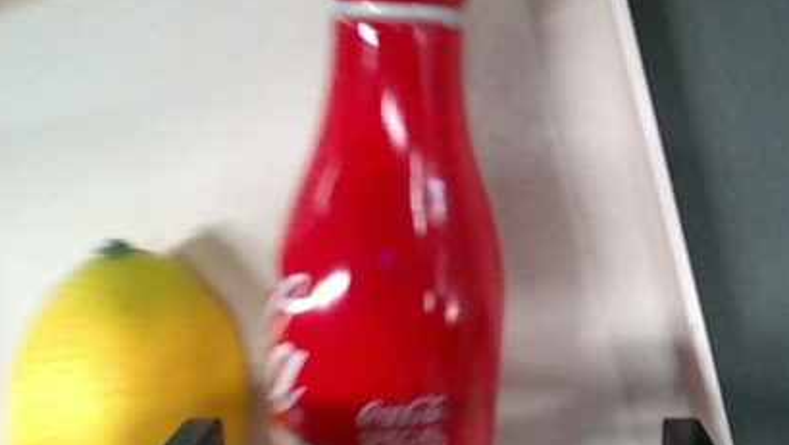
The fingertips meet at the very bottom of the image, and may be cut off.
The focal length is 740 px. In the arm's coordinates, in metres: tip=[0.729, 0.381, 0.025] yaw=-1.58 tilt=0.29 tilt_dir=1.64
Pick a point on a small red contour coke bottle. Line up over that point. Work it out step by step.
Small red contour coke bottle: pixel (387, 351)
Where the gripper would land: (435, 433)
Offset right in the image ≈ -0.005 m
Offset up in the image ≈ 0.022 m
Image right, in the arm's axes = (cos(yaw), sin(yaw)) = (cos(-1.58), sin(-1.58)) = (-0.009, -1.000)
Image up, in the arm's axes = (-sin(yaw), cos(yaw)) = (1.000, -0.009)
Move = offset right × image right + offset up × image up = -0.005 × (-0.009, -1.000) + 0.022 × (1.000, -0.009) = (0.022, 0.005) m
New position = tip + move = (0.729, 0.381) + (0.022, 0.005) = (0.751, 0.386) m
Length of the move = √(0.022² + 0.005²) = 0.023 m
Already lined up (within 0.02 m)? 0.023 ≥ 0.02, so no
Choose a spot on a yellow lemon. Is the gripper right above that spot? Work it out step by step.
Yellow lemon: pixel (126, 374)
Where the gripper would land: (435, 433)
Offset right in the image ≈ -0.074 m
Offset up in the image ≈ 0.007 m
Image right, in the arm's axes = (cos(yaw), sin(yaw)) = (cos(-1.58), sin(-1.58)) = (-0.009, -1.000)
Image up, in the arm's axes = (-sin(yaw), cos(yaw)) = (1.000, -0.009)
Move = offset right × image right + offset up × image up = -0.074 × (-0.009, -1.000) + 0.007 × (1.000, -0.009) = (0.008, 0.074) m
New position = tip + move = (0.729, 0.381) + (0.008, 0.074) = (0.737, 0.455) m
Length of the move = √(0.008² + 0.074²) = 0.074 m
Lined up (within 0.02 m)? 0.074 ≥ 0.02, so no
